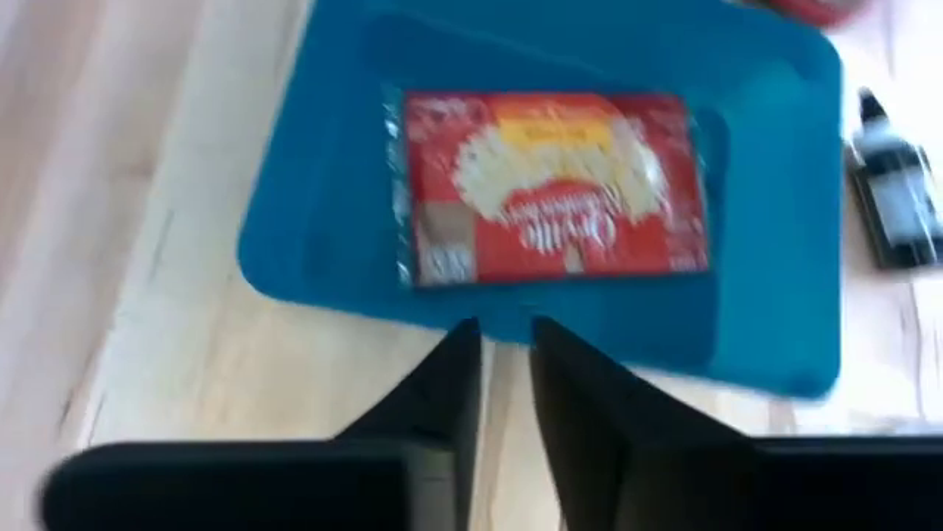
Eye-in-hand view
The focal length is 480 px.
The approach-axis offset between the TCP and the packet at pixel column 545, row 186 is 15 centimetres.
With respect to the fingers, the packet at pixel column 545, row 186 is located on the right.
